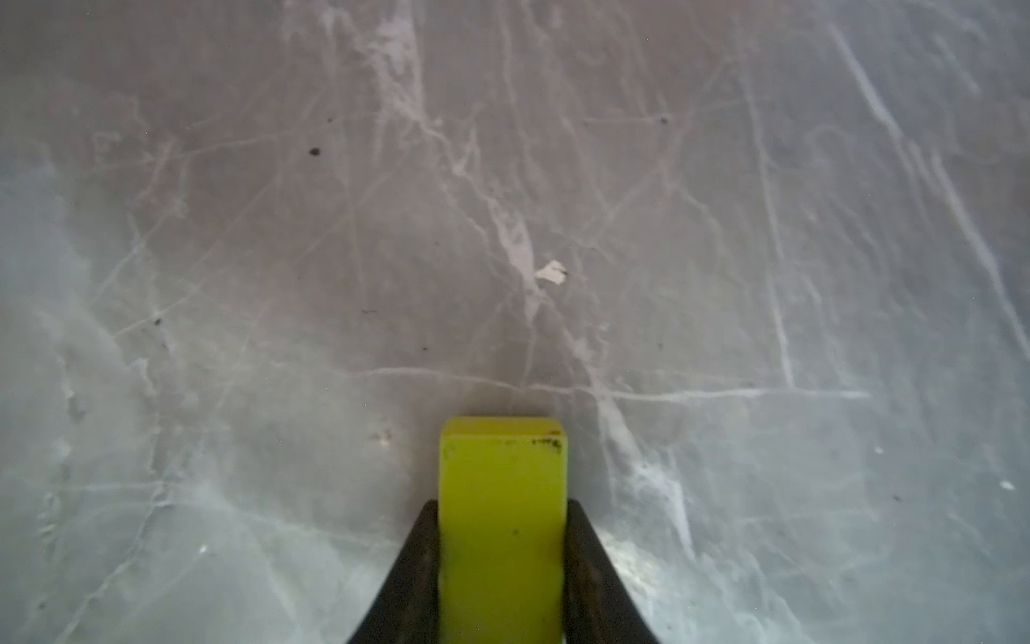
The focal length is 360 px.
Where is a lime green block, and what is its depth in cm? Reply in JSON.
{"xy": [502, 457], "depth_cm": 8.3}
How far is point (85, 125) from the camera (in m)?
0.099
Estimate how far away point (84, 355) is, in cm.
10.4
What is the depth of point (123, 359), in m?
0.104
